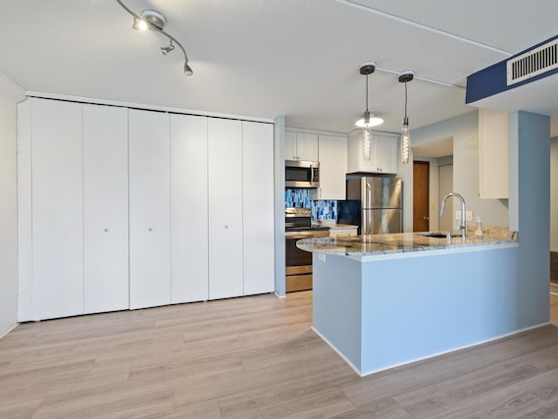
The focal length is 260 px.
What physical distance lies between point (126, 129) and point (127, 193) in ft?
2.41

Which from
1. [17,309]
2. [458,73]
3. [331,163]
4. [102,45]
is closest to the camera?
[102,45]

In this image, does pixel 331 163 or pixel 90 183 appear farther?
pixel 331 163

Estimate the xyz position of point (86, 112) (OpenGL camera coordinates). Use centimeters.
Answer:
(-209, 106, -286)

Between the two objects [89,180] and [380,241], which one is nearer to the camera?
[380,241]

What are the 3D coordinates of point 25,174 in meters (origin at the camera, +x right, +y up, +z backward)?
(-2.59, 0.36, -2.70)

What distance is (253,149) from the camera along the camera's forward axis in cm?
351

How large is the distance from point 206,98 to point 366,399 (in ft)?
9.88

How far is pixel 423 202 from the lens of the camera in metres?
5.19

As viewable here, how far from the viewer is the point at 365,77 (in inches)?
92.0

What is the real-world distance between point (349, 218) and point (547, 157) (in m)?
2.40

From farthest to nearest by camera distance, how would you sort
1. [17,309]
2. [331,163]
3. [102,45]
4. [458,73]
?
[331,163] > [17,309] > [458,73] > [102,45]

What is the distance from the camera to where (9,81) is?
241 cm

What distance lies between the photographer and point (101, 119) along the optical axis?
2.91 metres

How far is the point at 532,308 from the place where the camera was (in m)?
2.58

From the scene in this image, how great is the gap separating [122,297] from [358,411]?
272 cm

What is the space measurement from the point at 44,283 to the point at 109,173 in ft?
4.32

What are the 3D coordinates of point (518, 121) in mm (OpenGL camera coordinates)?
(2237, 826, -2443)

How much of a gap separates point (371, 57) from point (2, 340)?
4.03 metres

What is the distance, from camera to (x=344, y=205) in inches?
177

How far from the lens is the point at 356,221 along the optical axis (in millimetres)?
4181

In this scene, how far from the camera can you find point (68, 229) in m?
2.82

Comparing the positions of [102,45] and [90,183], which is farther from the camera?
[90,183]
